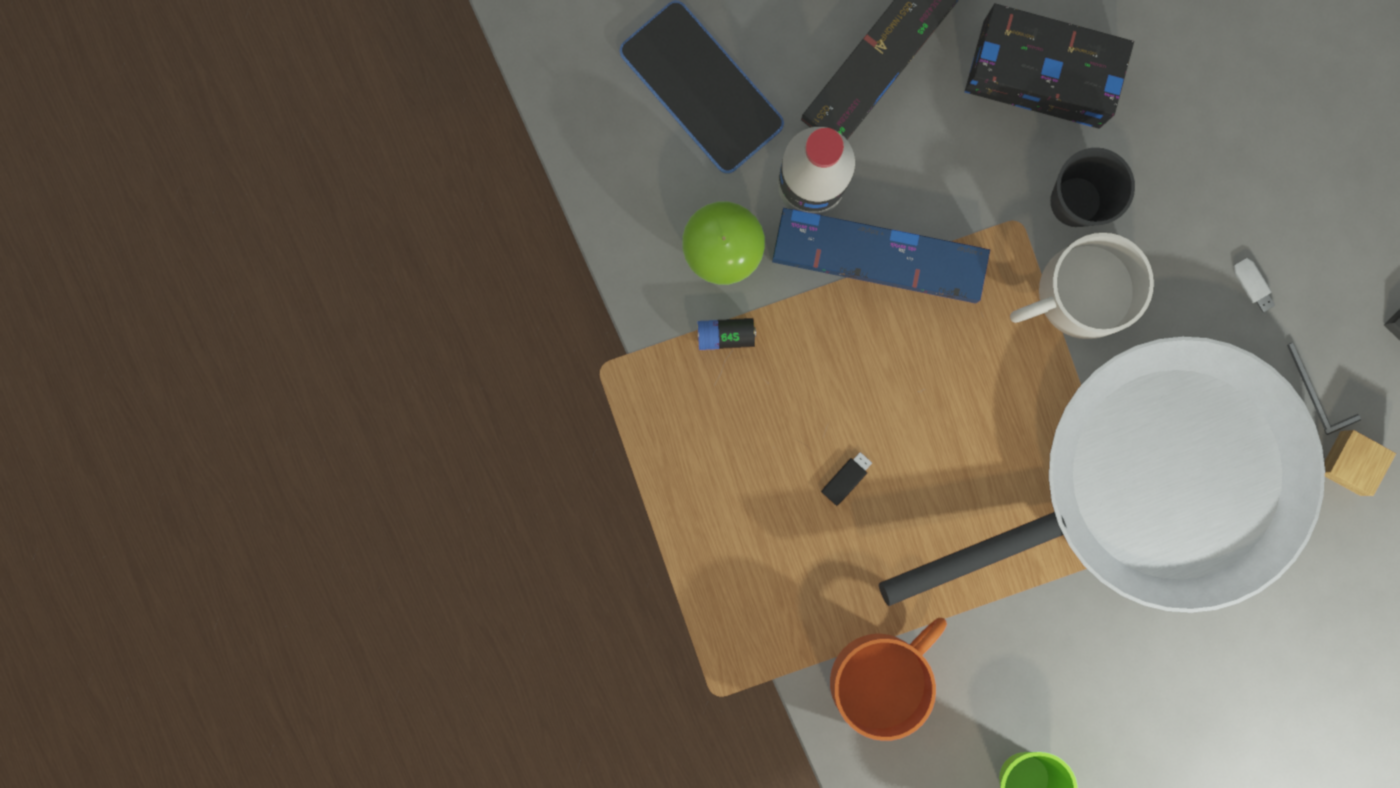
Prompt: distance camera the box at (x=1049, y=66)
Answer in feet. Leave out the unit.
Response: 6.8

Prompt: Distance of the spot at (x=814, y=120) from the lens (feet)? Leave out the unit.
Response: 6.9

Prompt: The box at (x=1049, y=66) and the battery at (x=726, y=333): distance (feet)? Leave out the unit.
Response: 1.2

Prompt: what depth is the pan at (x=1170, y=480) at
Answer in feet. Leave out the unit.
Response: 7.0

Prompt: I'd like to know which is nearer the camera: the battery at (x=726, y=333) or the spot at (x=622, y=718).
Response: battery at (x=726, y=333)

